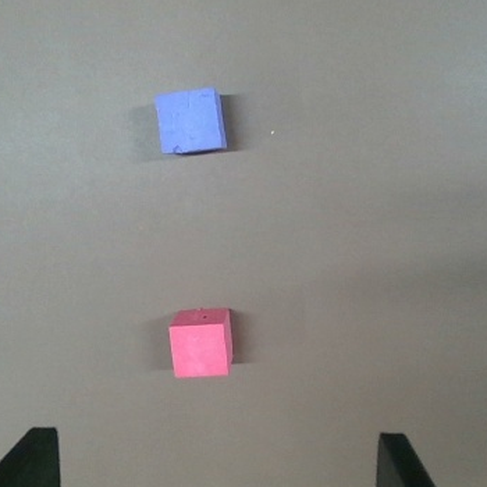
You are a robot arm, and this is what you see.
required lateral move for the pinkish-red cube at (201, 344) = left
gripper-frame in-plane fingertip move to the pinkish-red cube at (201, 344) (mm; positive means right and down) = -47, 67
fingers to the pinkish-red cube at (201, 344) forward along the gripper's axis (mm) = 416
